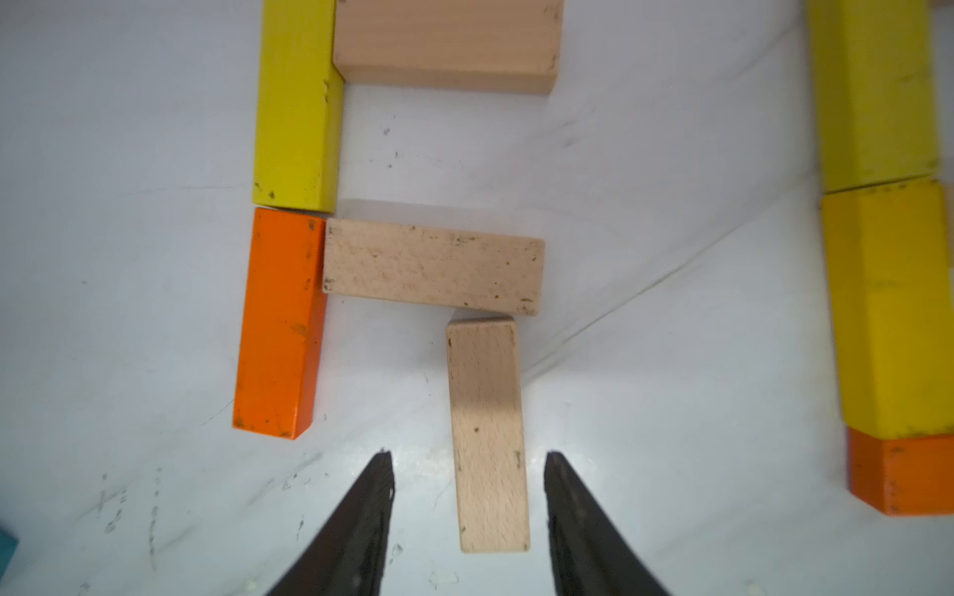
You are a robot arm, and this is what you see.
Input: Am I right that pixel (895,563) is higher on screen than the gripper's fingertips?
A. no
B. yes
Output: A.
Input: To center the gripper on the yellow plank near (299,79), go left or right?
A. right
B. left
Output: B.
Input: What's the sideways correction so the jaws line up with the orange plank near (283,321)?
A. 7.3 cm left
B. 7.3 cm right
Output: A.
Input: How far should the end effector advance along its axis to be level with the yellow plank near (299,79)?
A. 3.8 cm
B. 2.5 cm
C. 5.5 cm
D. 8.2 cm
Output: D.
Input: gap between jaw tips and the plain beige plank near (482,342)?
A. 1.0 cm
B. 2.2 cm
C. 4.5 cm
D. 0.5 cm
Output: C.
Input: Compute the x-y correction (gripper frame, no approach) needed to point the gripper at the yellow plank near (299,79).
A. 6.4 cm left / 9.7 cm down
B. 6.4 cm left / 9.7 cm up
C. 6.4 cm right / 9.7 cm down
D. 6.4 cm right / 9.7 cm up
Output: B.
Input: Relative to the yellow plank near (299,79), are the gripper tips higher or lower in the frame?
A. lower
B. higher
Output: A.
